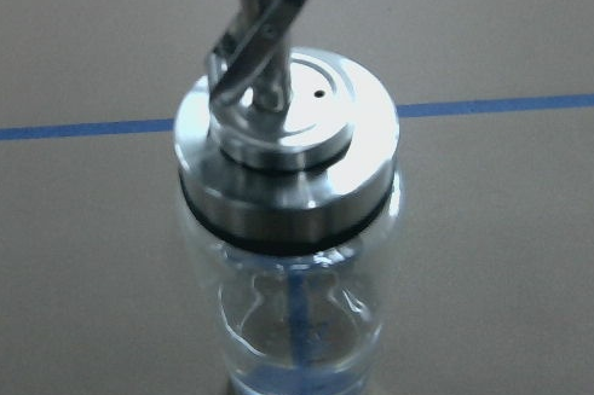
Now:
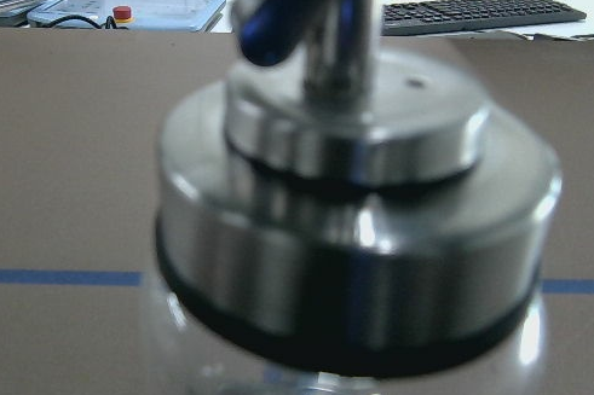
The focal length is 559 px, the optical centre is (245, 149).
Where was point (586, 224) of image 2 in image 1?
[567, 40]
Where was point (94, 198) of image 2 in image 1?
[128, 53]
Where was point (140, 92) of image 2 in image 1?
out of view
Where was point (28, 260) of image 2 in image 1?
[84, 115]
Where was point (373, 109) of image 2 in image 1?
moved
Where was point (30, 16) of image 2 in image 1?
out of view
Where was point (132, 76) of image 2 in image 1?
out of view
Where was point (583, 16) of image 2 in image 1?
out of view
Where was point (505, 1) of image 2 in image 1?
out of view
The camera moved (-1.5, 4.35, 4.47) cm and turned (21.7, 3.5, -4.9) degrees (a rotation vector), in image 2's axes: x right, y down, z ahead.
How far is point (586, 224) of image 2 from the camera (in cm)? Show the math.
Match in image 1: (567, 40)
Lens distortion: small
Without the rotation = (567, 40) rotated by (-21.7, -3.5, 4.9) degrees = (524, 280)
Disparity in x = 524 − 586 = -62 px
Pixels from centre = 524 − 245 = 279 px
Depth = (focal length × move right − pixels from centre × move ahead) ÷ disparity = (559 × (-1.5) − 279 × 4.47) ÷ (-62) = (-838.5 − 1247.13) ÷ (-62) = -2085.63 ÷ (-62) = 33.6 cm
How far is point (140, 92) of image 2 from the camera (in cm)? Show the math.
Match in image 1: out of view, so can't triangulate
Estimated depth ≈ 48.6 cm
